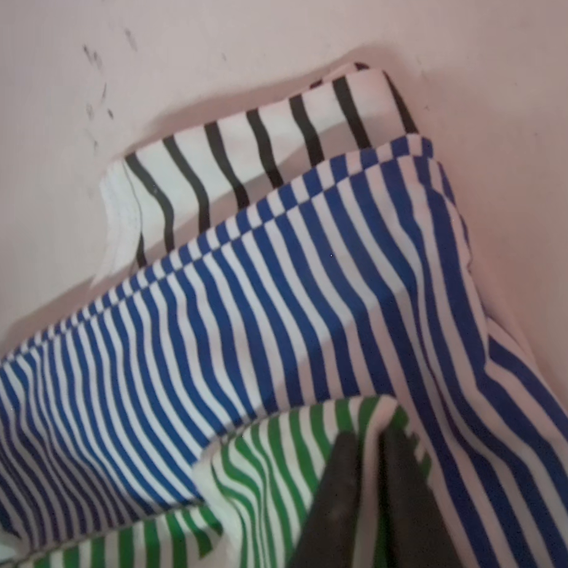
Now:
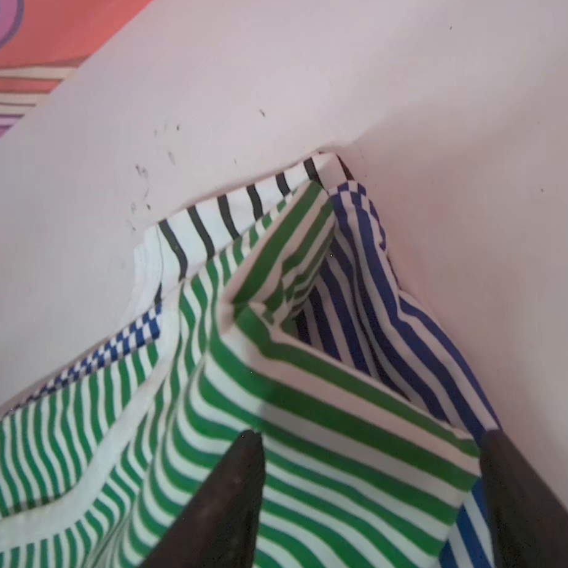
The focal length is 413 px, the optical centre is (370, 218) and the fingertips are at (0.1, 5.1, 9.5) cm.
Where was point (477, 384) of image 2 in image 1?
out of view
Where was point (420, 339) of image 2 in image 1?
[517, 407]
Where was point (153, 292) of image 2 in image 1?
[133, 244]
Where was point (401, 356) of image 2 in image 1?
[489, 428]
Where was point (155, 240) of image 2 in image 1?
[123, 179]
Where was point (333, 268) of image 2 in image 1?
[389, 280]
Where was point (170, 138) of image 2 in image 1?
[125, 7]
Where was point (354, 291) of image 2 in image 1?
[421, 325]
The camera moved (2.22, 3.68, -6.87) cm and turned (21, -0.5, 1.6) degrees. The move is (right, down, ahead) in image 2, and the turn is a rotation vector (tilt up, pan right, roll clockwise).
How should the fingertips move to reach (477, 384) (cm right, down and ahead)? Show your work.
Match in image 1: out of view, so can't triangulate
Depth ≈ 15.2 cm
Right of the camera ≈ 3.9 cm
Down from the camera ≈ 5.7 cm
From the fingertips = (right, down, depth) - fingertips = (3.9, 5.7, 15.2) - (0.1, 5.1, 9.5) = (3.8, 0.6, 5.7) cm
Would the fingertips close on that exact spot? no
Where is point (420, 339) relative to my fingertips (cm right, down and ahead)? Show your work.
Match in image 1: (517, 407)
Lens distortion: small
With the camera's turn undone = (517, 407) rotated by (-21, 0.5, -1.6) degrees = (575, 635)
Parallax in y = 635 - 339 = 296 px
Pixels from centre = 635 - 218 = 417 px
Depth = (focal length × move down - pixels from centre × move ahead) / parallax = (413 × 3.68 - 417 × (-6.87)) / 296 = (1519.84 - (-2864.79)) / 296 = 4384.63 / 296 = 14.8 cm
Right of the camera ≈ 1.8 cm
Down from the camera ≈ 4.1 cm
From the fingertips = (right, down, depth) - fingertips = (1.8, 4.1, 14.8) - (0.1, 5.1, 9.5) = (1.7, -1.0, 5.3) cm
Would the fingertips close on that exact spot? no
